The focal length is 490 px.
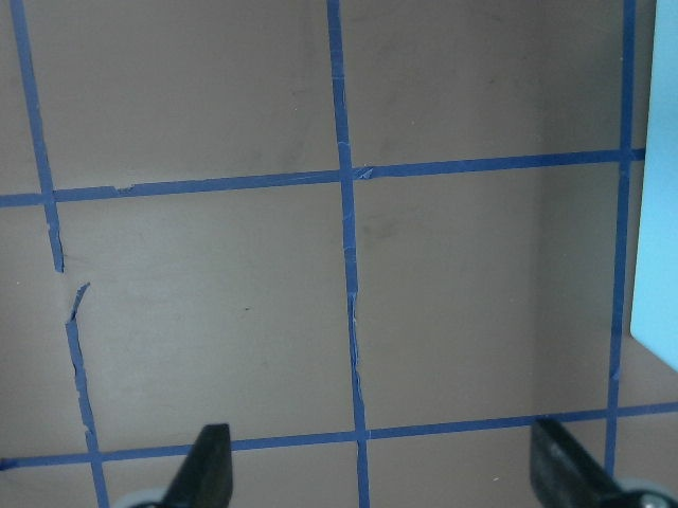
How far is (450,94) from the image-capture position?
1.310ft

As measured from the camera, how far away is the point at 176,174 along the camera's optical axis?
1.324ft

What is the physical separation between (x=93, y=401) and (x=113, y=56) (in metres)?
0.299

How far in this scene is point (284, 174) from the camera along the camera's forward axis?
0.407m

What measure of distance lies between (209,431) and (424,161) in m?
0.317

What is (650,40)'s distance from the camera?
39.6cm

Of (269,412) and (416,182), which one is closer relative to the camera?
(416,182)

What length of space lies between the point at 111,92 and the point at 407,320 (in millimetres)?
310

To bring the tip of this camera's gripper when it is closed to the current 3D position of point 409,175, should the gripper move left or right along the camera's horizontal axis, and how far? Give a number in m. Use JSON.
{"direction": "right", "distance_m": 0.043}

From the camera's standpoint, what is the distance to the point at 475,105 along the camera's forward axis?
40.2 centimetres

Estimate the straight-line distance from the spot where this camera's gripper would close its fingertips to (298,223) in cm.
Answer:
27.4

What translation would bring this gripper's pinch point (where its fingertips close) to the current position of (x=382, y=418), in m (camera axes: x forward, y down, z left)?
(0.297, 0.097, -0.024)

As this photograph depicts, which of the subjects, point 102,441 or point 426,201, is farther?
point 102,441

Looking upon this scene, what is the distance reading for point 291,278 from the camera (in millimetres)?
426

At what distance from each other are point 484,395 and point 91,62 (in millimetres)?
440

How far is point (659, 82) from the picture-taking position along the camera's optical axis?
39.0cm

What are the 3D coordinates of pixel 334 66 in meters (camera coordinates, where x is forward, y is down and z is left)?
(0.391, -0.148, 0.009)

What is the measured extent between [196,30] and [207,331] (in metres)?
0.250

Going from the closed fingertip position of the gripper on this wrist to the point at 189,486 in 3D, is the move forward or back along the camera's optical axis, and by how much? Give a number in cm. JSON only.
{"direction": "back", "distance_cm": 4.9}

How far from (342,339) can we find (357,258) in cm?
7.5

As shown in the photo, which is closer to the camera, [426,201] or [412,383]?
[426,201]

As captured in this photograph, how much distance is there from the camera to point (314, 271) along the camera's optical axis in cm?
42.5

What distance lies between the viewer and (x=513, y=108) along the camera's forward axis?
40.4cm

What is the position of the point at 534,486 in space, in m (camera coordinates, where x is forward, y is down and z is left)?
(0.143, 0.069, -0.055)

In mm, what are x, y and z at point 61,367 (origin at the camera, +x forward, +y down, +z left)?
(434, 104, 252)
